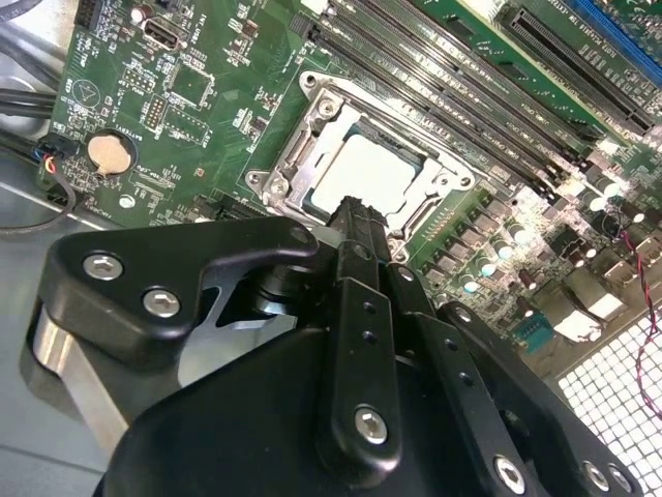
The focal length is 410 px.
1. How far is the spot at 485,318 from the spot at 184,469 (centimetres)? Round it.
Approximately 25 cm.
2. how far is it the spot at 194,165 to the spot at 78,164
I need it in centimetres. Round it.
Approximately 6 cm.
3. How far is the spot at 47,345 from where the picture was taken (centimetres)? Round it.
Approximately 7 cm.
4. When you look at this picture and think about how far things are from the camera, which would you say is nearer, the spot at 194,165 or the spot at 184,469?
The spot at 184,469.
5. Estimate the camera's range to the spot at 78,164. I need it in centimetres. Round it.
Approximately 20 cm.
6. depth of the spot at 507,99
I need it in centimetres. Round it.
Approximately 19 cm.
